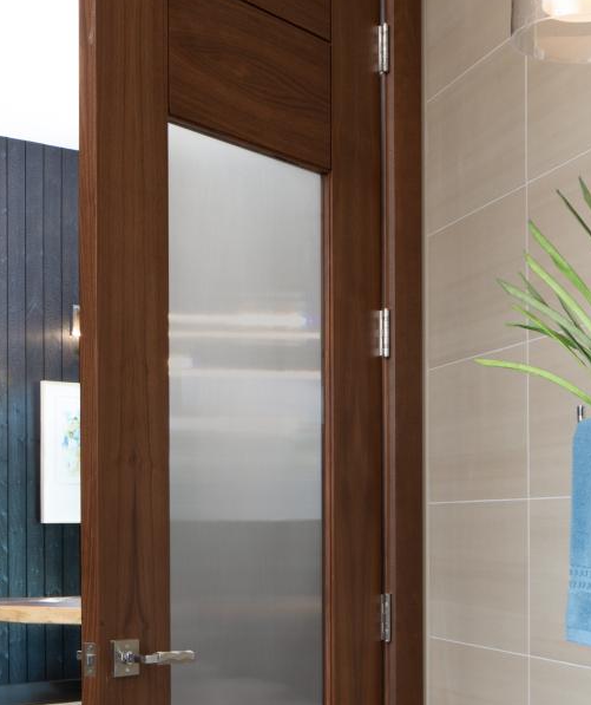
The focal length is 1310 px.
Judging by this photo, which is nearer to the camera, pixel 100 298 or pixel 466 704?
pixel 100 298

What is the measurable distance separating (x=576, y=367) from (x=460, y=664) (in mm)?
737

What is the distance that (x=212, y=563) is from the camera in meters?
2.40

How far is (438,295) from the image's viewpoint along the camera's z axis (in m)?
2.78

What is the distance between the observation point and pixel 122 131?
224 cm

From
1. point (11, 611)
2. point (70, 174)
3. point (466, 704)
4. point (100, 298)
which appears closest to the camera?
point (100, 298)

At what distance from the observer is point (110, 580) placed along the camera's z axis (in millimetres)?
2128

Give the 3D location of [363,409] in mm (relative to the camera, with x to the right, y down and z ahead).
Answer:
(142, 119, 2723)

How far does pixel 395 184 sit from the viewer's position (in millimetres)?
2820

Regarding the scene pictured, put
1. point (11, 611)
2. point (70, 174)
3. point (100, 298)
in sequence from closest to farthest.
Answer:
point (100, 298), point (11, 611), point (70, 174)

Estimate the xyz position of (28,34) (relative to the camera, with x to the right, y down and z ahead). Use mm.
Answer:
(-1122, -1327, 5678)

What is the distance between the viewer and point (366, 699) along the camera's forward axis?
265 cm

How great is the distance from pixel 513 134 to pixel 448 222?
31 cm

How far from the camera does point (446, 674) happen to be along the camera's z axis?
2.66 m

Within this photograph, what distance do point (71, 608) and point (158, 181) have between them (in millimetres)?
4124

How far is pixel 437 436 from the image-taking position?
9.03 feet

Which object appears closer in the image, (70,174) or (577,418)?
(577,418)

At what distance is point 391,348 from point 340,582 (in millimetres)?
507

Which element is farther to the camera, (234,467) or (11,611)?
(11,611)

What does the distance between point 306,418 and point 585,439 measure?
78 cm

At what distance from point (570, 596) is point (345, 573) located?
74 cm

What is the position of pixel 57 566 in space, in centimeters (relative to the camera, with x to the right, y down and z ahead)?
(-137, 123, 745)

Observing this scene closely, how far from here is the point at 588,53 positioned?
188 cm
